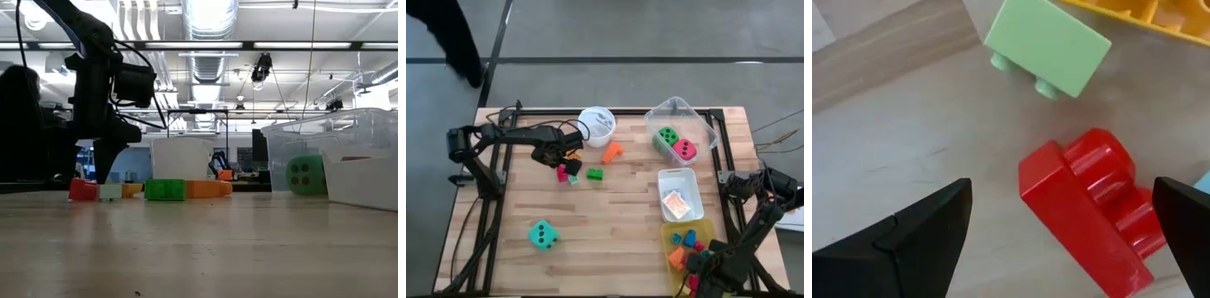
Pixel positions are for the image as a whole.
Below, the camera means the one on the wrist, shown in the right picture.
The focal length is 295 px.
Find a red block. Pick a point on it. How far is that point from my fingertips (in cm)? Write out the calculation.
Where the fingertips would meet: at (1064, 188), depth ≈ 11.0 cm
Red block: at (1094, 212), depth ≈ 10.2 cm
Ahead = object depth - fingertip depth = 10.2 - 11.0 = -0.8 cm
Right of the fingertips ≈ 1.0 cm
Down from the fingertips ≈ 0.7 cm
Straight-line distance = √(ahead² + right² + down²) = √((-0.8)² + 1.0² + 0.7²) = 1.5 cm
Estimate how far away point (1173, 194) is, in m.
0.092
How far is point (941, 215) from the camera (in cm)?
8.2
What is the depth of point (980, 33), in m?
0.112
